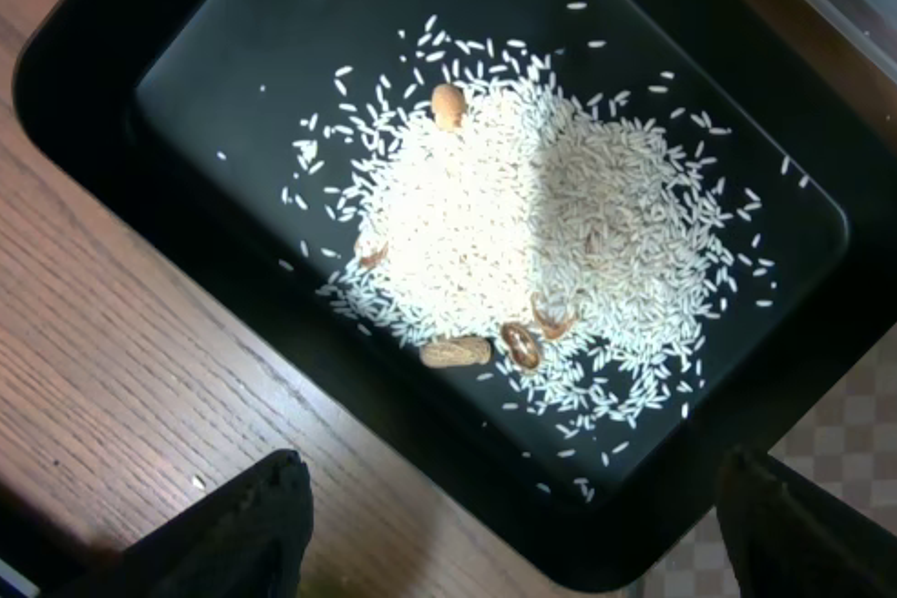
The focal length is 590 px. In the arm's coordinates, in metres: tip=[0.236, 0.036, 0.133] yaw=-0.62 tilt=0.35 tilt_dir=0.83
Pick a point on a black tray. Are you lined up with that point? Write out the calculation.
Black tray: pixel (186, 24)
Spot straight below the gripper: (492, 318)
Offset right in the image ≈ -0.115 m
Offset up in the image ≈ 0.111 m
Image right, in the arm's axes = (cos(yaw), sin(yaw)) = (cos(-0.62), sin(-0.62)) = (0.814, -0.581)
Image up, in the arm's axes = (-sin(yaw), cos(yaw)) = (0.581, 0.814)
Move = offset right * image right + offset up * image up = -0.115 * (0.814, -0.581) + 0.111 * (0.581, 0.814) = (-0.029, 0.157) m
New position = tip + move = (0.236, 0.036) + (-0.029, 0.157) = (0.207, 0.193) m
Distance to move = sqrt((-0.029)^2 + 0.157^2) = 0.160 m
Lined up (within 0.02 m)? 0.160 >= 0.02, so no
